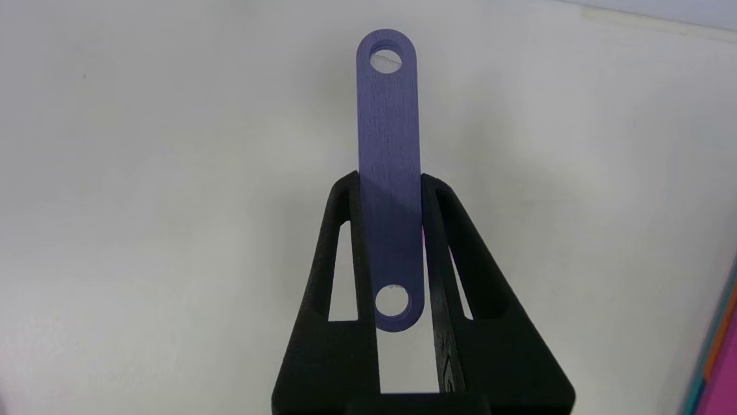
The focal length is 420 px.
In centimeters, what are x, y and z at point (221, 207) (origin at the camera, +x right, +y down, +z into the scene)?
(-6.9, 0.0, 19.5)

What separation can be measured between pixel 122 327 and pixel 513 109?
21.1 cm

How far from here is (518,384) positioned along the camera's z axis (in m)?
0.07

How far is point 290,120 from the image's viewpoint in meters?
0.20

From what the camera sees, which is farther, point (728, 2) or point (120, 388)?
point (728, 2)

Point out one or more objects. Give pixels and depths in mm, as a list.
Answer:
- white tabletop [146, 170]: 195 mm
- purple strip [387, 138]: 118 mm

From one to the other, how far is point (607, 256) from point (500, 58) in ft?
0.36

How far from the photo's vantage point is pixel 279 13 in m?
0.21

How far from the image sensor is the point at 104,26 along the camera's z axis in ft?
0.67

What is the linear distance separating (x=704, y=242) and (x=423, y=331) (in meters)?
0.14

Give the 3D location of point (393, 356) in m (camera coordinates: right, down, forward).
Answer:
(0.011, 0.068, 0.190)

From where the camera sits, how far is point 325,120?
20.1cm

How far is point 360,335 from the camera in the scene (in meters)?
0.08

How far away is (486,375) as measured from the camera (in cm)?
6.9

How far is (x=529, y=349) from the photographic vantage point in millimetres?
73

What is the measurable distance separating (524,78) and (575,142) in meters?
0.04
